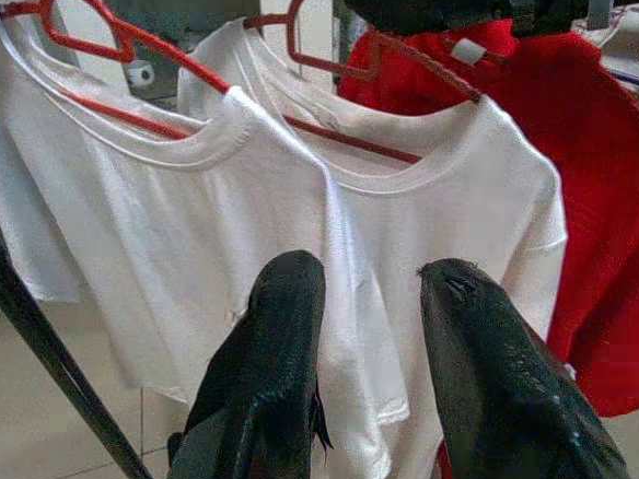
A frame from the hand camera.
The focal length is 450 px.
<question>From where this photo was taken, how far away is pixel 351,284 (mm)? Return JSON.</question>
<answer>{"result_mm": 274}</answer>
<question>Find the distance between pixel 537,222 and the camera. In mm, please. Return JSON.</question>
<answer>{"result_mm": 306}</answer>
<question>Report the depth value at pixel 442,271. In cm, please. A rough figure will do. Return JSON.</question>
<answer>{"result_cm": 9}</answer>
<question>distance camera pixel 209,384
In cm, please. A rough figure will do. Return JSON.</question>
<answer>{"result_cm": 7}</answer>
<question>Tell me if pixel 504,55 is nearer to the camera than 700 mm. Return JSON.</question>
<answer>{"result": true}</answer>
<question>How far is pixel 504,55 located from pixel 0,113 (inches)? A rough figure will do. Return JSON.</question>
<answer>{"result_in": 15}</answer>
